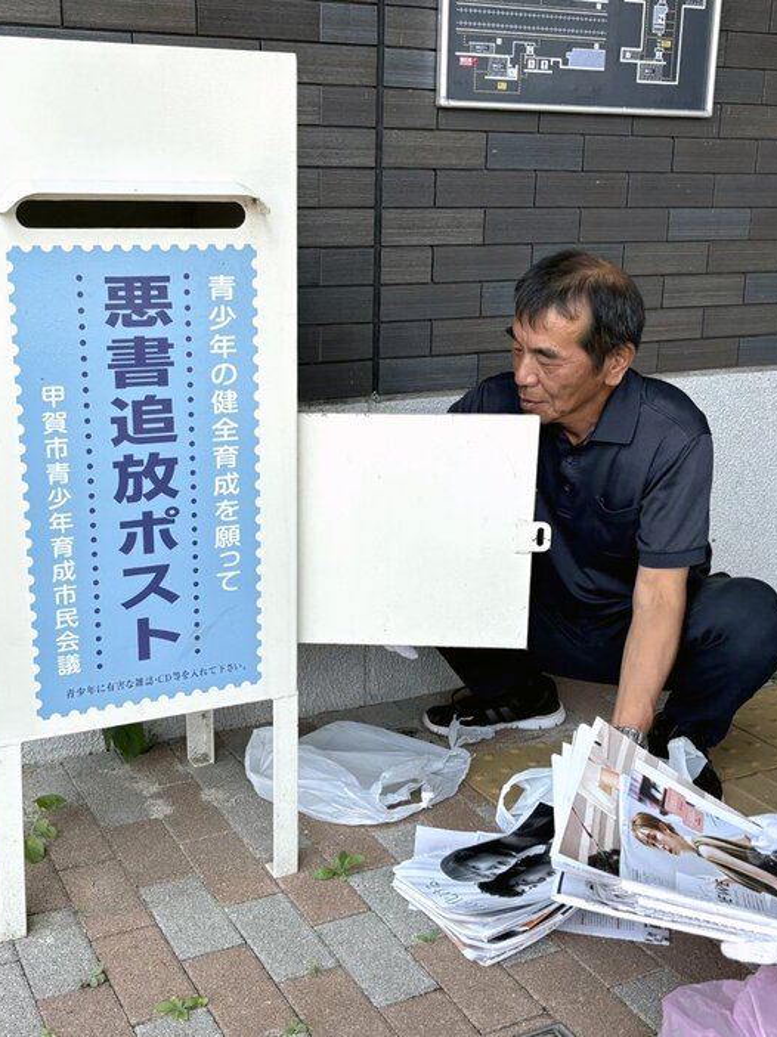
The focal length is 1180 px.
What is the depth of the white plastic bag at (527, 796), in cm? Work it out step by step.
Edge pixels: (494, 816), (552, 776)
Real size: about 17.2 cm
Size in pixels = sqrt((552 - 494)^2 + (816 - 776)^2) = 70 px
Depth = focal length * real size / size in pixels = 1180 * 17.2 / 70 = 289.9 cm
